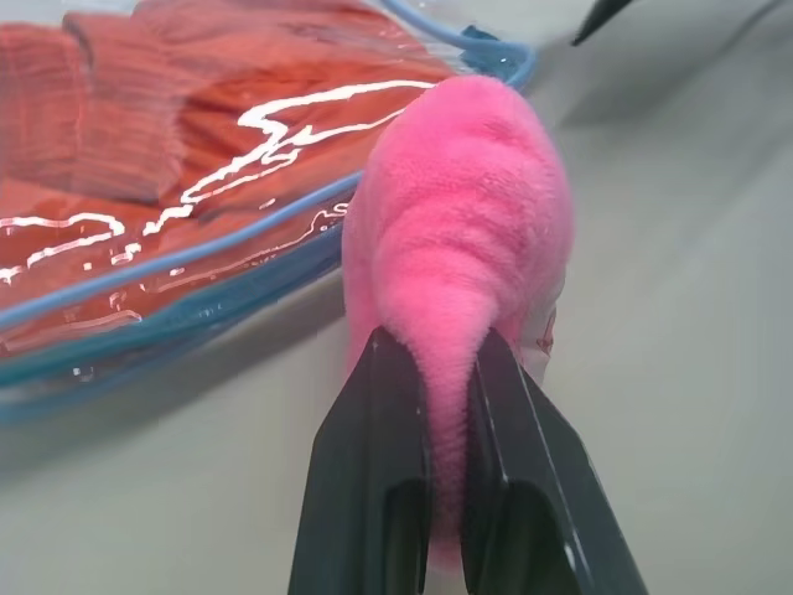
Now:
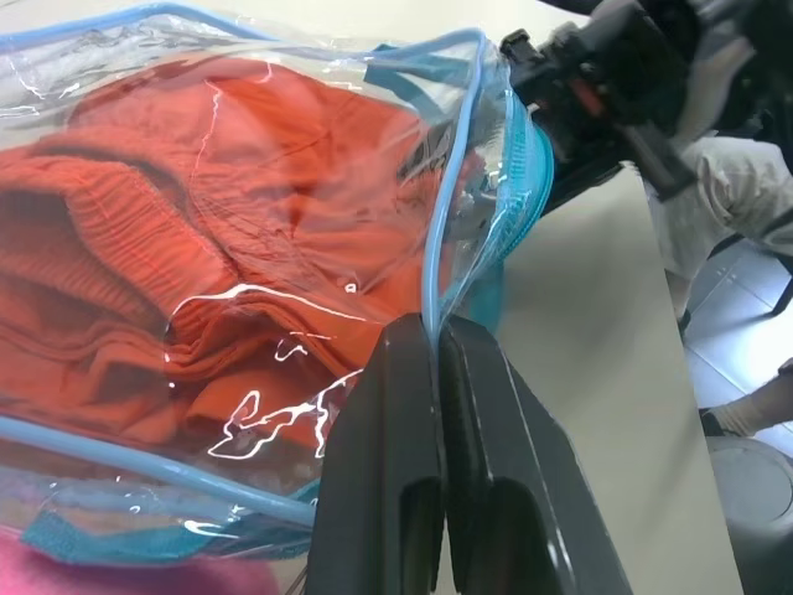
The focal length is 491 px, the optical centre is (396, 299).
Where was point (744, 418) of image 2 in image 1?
out of view
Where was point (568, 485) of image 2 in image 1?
on the gripper
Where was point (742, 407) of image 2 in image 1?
out of view
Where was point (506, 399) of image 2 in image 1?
on the gripper
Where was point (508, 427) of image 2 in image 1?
on the gripper
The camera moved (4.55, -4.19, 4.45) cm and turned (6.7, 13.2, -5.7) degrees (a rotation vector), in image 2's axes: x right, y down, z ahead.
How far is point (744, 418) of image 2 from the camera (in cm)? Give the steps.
Match in image 1: out of view, so can't triangulate
Depth ≈ 89.5 cm
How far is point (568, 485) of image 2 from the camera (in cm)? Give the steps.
Match in image 1: it moves with the camera, so can't triangulate
Depth ≈ 6.0 cm
